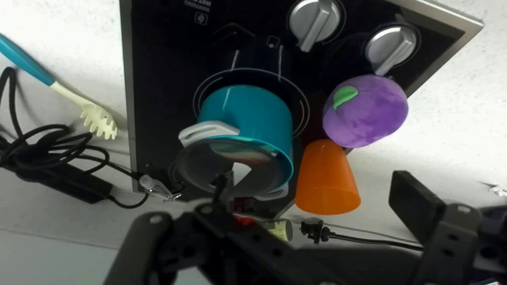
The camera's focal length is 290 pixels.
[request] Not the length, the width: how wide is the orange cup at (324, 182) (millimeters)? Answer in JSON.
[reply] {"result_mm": 68}
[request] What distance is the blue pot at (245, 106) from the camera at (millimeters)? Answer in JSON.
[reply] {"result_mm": 286}
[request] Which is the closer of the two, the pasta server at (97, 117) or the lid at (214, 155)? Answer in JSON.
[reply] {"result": "lid"}
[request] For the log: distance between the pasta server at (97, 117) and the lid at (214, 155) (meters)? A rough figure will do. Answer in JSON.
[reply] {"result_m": 0.19}
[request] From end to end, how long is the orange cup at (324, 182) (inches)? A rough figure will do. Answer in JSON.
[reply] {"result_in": 4}
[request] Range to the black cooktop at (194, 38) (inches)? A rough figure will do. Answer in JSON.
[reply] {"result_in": 11}
